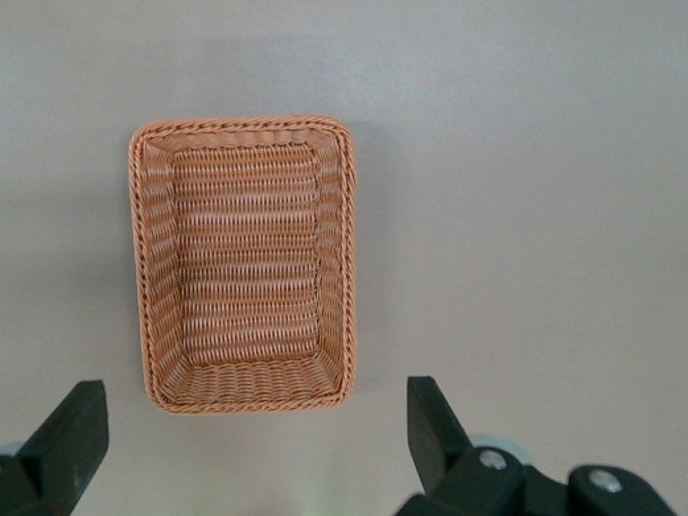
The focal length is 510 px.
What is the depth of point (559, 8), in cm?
58.8
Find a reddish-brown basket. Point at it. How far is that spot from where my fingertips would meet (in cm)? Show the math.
Where the fingertips would meet: pixel (257, 387), depth ≈ 16.4 cm
Reddish-brown basket: pixel (244, 202), depth ≈ 61.6 cm
Forward = object depth − fingertip depth = 61.6 − 16.4 = 45.2 cm
Right of the fingertips ≈ -4.5 cm
Down from the fingertips ≈ -5.8 cm
Straight-line distance = √(forward² + right² + down²) = √(45.2² + (-4.5)² + (-5.8)²) = 45.8 cm
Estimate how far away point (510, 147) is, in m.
0.612
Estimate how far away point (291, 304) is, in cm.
63.8
